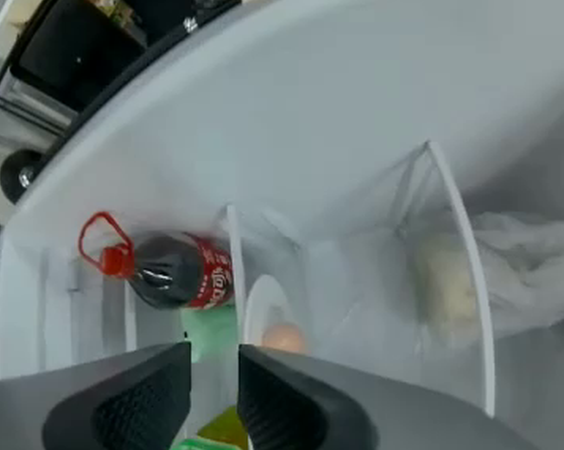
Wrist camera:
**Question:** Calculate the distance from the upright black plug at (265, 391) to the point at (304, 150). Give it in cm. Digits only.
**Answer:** Not found.

